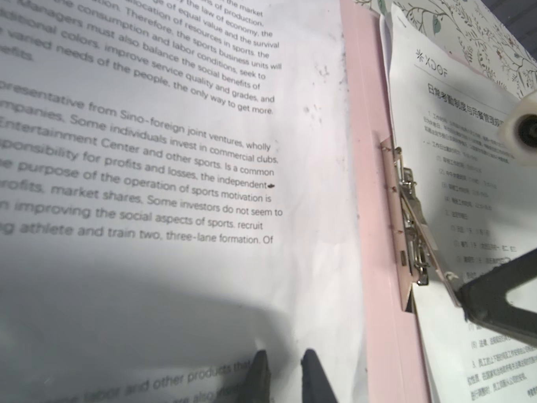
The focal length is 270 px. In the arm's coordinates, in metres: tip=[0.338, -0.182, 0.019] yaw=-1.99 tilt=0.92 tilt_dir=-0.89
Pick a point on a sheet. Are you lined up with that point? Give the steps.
Sheet: pixel (132, 237)
Where the gripper would land if lowered straight down: (272, 365)
Error right in the picture ~ -0.052 m
Error up in the picture ~ 0.039 m
Picture right, in the arm's axes = (cos(yaw), sin(yaw)) = (cos(-1.99), sin(-1.99)) = (-0.407, -0.913)
Picture up, in the arm's axes = (-sin(yaw), cos(yaw)) = (0.913, -0.407)
Move = error right * picture right + error up * picture up = -0.052 * (-0.407, -0.913) + 0.039 * (0.913, -0.407) = (0.057, 0.032) m
New position = tip + move = (0.338, -0.182) + (0.057, 0.032) = (0.395, -0.150) m
Distance to move = sqrt(0.057**2 + 0.032**2) = 0.065 m
Lined up (within 0.02 m)? 0.065 >= 0.02, so no
